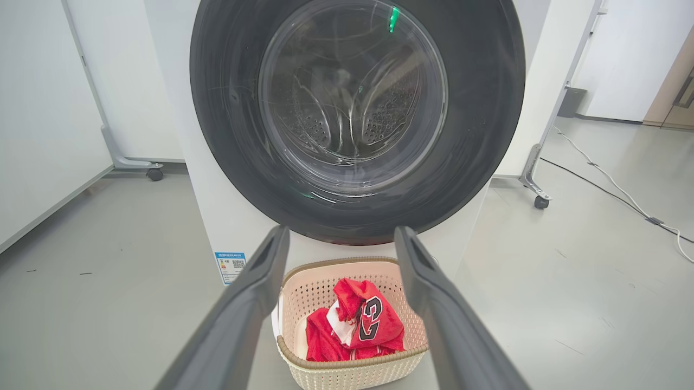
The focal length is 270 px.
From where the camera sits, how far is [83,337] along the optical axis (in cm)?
52.6

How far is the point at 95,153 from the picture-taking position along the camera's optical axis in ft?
3.075

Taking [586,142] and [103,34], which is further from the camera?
[586,142]

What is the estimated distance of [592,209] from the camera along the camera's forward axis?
44.55 inches

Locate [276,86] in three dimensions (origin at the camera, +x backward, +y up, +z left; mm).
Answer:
(-439, 205, 118)

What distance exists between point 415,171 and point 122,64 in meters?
1.063

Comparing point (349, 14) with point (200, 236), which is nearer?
point (349, 14)

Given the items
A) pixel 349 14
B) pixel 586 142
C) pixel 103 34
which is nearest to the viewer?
pixel 349 14

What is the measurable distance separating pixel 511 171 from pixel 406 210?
3.164ft

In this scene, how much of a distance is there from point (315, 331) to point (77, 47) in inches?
45.86

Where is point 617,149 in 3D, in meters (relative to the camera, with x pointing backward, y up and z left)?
(-1.949, 0.469, -2.077)

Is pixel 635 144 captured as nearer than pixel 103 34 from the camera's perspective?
No

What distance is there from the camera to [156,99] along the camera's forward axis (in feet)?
3.085

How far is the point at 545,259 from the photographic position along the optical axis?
83.6 centimetres

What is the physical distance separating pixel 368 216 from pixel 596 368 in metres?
0.591

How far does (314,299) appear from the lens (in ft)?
1.913

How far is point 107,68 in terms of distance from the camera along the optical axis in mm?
871

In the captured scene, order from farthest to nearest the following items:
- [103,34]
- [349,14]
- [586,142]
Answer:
[586,142]
[103,34]
[349,14]

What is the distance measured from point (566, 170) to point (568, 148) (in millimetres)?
522

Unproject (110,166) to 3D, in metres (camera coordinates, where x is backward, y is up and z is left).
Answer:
(-1.027, 0.175, 0.940)

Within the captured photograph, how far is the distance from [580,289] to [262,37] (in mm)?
984

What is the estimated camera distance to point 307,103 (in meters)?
0.467

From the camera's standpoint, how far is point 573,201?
3.881 ft
